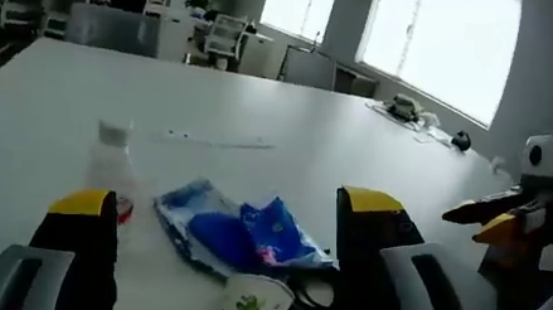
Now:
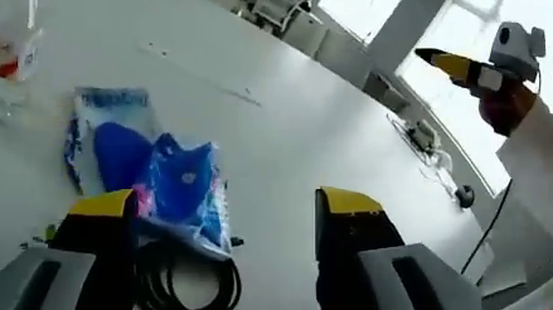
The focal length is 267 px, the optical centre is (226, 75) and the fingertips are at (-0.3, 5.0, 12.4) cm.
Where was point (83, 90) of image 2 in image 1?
[161, 198]
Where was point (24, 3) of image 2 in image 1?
[123, 158]
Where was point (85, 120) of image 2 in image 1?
[178, 222]
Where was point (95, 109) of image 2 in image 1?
[177, 209]
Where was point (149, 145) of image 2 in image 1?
[237, 219]
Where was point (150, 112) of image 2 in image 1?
[217, 193]
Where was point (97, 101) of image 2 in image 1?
[176, 203]
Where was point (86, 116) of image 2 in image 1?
[176, 218]
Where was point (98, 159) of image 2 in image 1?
[207, 246]
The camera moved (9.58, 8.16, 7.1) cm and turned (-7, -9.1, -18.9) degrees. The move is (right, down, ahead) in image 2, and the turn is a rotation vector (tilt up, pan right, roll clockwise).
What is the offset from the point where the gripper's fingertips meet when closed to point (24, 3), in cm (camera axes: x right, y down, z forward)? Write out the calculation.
Same point in image 1: (123, 158)
Lens distortion: too large to triangulate
Depth by eye ≈ 16.7 cm
Right of the camera ≈ -16.7 cm
Down from the camera ≈ -5.9 cm
Offset = (right, down, depth) - fingertips = (-16.7, -5.9, 16.7) - (-0.3, 5.0, 12.4) = (-16.4, -10.9, 4.3) cm
Would the fingertips close on that exact spot? no
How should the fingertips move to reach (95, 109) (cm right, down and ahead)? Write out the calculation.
Same point in image 1: (177, 209)
Lens distortion: noticeable, but triangulation still works here
With the camera's turn undone = (177, 209) rotated by (7, 9.1, 18.9) degrees = (188, 154)
Disparity in x = 188 - 95 = 93 px
Pixels from centre = 188 - 226 = -38 px
Depth = (focal length * move right - pixels from centre * move ahead) / disparity = (267 * 9.58 - (-38) * 7.1) / 93 = (2557.86 - (-269.8)) / 93 = 2827.66 / 93 = 30.4 cm
Right of the camera ≈ -16.6 cm
Down from the camera ≈ 4.2 cm
Offset = (right, down, depth) - fingertips = (-16.6, 4.2, 30.4) - (-0.3, 5.0, 12.4) = (-16.3, -0.8, 18.0) cm
Would the fingertips close on that exact spot? no
